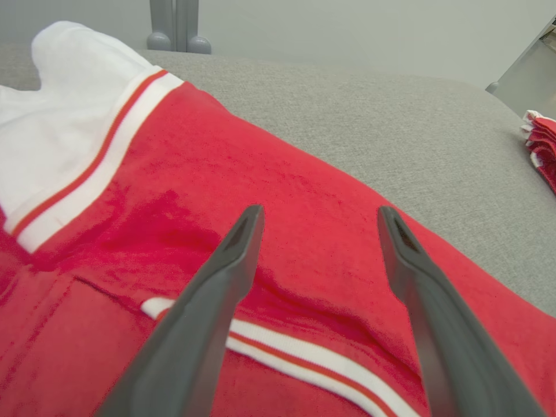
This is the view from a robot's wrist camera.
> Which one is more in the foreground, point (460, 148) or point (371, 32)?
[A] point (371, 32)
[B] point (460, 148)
B
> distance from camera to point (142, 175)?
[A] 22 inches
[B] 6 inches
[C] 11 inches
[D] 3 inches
B
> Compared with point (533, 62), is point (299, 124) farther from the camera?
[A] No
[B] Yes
A
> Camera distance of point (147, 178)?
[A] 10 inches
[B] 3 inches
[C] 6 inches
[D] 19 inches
C
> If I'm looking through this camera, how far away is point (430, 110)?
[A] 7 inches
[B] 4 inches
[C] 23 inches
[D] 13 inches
D
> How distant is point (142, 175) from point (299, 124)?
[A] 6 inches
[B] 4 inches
A
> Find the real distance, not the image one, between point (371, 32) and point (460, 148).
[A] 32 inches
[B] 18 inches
B
